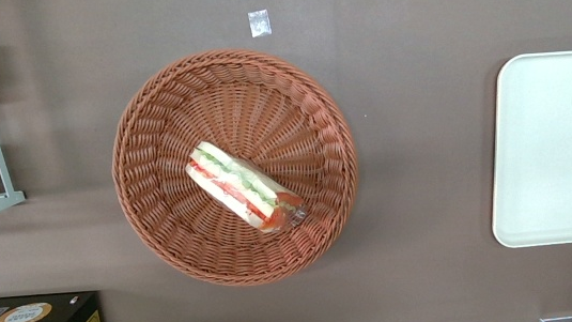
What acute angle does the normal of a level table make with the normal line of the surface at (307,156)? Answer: 1 deg
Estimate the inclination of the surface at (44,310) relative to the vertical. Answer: 0 deg
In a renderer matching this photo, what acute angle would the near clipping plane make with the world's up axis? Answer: 80 deg
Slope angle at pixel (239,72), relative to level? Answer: 64 deg
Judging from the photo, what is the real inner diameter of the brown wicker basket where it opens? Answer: 10.8 inches
